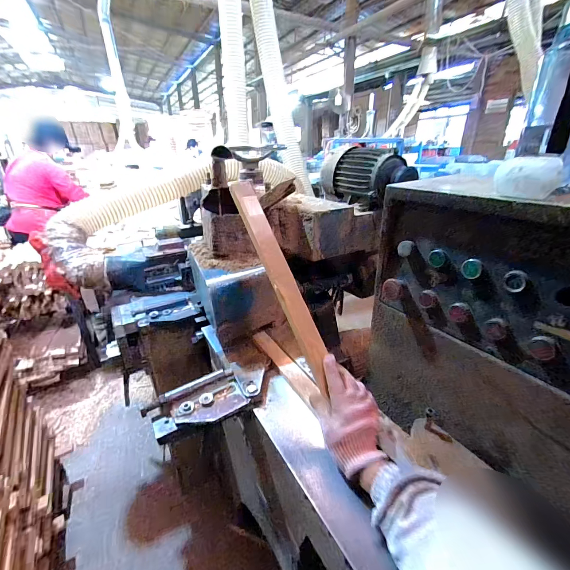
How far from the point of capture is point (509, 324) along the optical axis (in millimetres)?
416

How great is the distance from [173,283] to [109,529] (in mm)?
965

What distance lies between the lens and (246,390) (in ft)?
2.075

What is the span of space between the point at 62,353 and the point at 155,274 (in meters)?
1.008

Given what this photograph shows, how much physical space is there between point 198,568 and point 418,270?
122.3cm

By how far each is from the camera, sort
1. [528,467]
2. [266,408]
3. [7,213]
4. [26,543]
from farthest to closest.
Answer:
[7,213], [26,543], [266,408], [528,467]

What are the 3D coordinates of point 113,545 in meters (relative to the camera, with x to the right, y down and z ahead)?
(-0.624, 0.948, 1.085)

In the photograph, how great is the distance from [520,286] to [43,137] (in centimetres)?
275.4

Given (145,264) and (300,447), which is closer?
(300,447)

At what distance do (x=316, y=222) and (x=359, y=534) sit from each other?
0.626 meters

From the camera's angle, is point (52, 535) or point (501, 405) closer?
point (501, 405)

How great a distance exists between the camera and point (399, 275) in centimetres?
54.7

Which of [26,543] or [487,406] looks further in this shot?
[26,543]

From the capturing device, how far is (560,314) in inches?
14.45

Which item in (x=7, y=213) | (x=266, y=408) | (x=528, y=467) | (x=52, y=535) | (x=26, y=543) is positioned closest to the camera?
(x=528, y=467)

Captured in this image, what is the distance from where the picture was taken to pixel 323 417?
0.499 meters

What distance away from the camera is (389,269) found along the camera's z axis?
56.4cm

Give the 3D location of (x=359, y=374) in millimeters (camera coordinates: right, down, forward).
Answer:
(293, 354, 1176)

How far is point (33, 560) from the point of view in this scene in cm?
78.8

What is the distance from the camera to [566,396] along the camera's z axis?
14.73 inches

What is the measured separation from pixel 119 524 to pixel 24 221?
74.32 inches

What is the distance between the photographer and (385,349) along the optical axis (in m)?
0.623

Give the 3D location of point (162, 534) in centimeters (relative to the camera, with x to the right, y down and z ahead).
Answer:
(-45.8, 93.1, 111.4)
